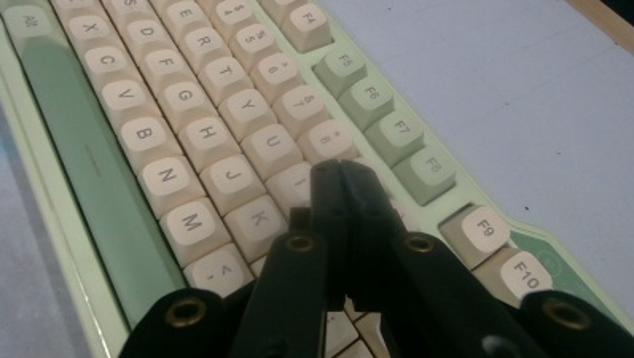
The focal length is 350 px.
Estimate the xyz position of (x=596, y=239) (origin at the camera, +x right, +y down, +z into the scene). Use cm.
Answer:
(14.4, 3.1, 17.9)

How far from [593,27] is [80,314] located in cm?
38.3

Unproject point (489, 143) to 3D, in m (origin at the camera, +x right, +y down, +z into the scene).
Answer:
(0.097, -0.020, 0.195)

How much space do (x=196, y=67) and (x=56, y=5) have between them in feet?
0.209

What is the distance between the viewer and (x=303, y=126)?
13.1 cm

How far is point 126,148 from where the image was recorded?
117 millimetres

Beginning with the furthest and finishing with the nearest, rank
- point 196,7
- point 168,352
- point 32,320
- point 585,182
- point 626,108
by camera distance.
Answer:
point 626,108
point 585,182
point 196,7
point 32,320
point 168,352

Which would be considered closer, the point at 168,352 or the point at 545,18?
the point at 168,352

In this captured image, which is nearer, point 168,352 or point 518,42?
point 168,352

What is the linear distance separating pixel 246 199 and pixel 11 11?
4.76 inches

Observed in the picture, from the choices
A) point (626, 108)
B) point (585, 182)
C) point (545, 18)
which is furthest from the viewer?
point (545, 18)

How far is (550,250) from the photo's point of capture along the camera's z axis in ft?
0.424

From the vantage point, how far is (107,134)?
0.120 meters

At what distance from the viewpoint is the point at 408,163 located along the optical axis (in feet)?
0.423

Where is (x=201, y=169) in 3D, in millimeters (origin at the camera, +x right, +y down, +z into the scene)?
(-40, -3, 120)

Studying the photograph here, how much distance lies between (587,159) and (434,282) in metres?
0.203

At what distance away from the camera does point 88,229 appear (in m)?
0.110

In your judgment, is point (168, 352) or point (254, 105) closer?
point (168, 352)

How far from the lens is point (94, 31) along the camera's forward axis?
0.444 feet

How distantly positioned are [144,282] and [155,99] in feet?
0.236

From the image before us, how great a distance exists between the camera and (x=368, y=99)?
13.8 cm

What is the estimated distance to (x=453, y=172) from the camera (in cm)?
12.8

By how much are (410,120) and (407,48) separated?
106mm
